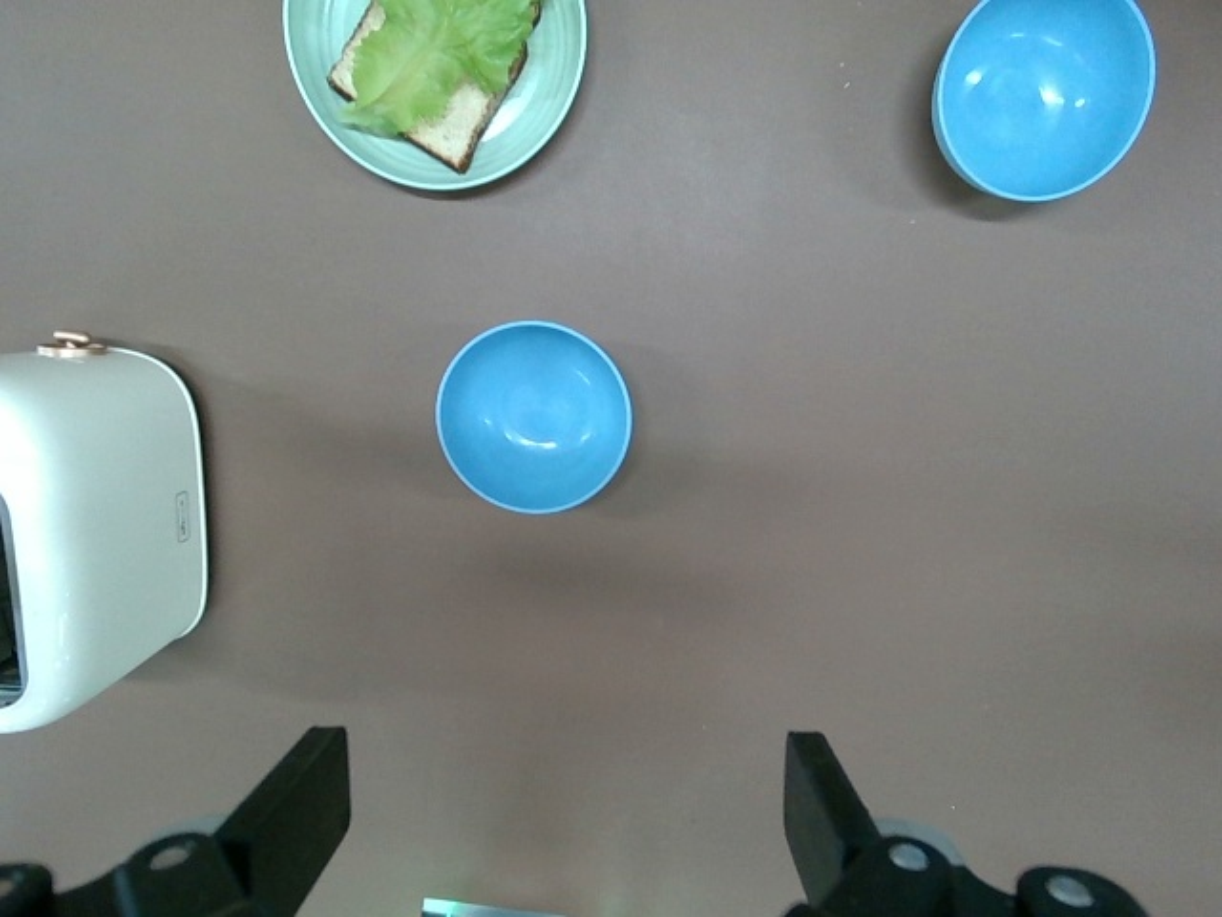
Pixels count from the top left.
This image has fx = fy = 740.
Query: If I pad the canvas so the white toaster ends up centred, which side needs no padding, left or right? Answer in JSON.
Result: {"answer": "right"}
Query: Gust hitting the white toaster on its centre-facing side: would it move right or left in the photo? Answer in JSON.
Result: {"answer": "left"}
